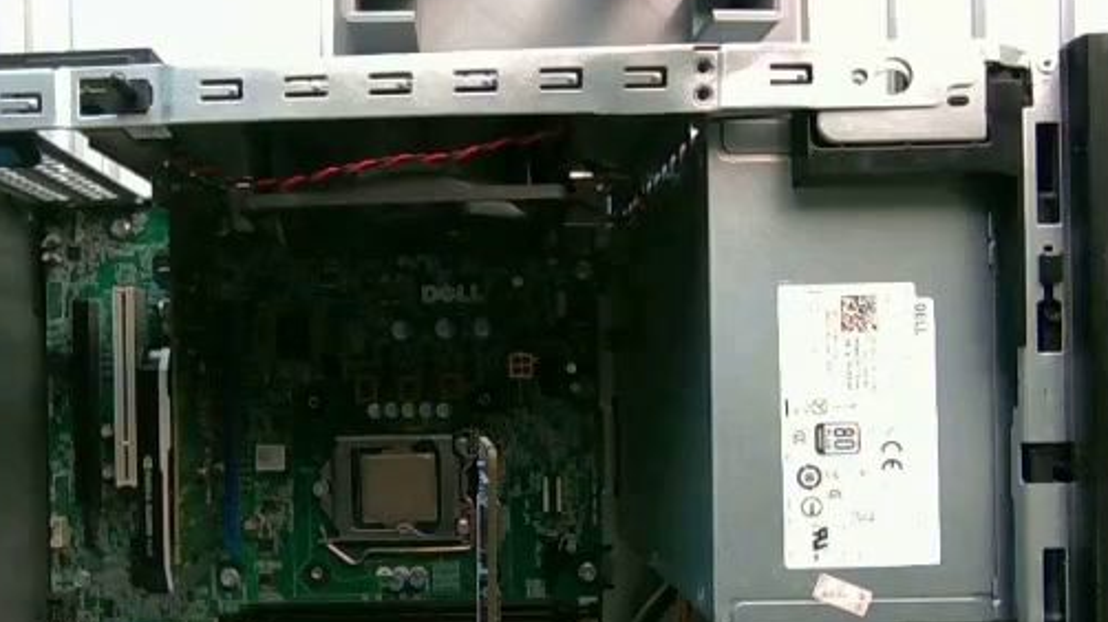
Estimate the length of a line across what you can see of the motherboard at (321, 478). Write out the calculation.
Physical span ≈ 24.3 cm
Endpoints: (50, 481), (601, 475)
Apparent span = √((601 − 50)² + (481 − 475)²) = 551 px
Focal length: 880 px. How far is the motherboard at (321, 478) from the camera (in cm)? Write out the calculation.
Depth = focal length × physical span ÷ apparent span = 880 × 24.3 ÷ 551 = 38.8 cm
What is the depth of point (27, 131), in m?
0.231
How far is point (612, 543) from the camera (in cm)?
39.1
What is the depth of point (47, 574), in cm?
38.8
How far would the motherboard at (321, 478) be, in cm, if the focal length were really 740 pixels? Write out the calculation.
Depth = focal length × physical span ÷ apparent span = 740 × 24.3 ÷ 551 = 32.6 cm
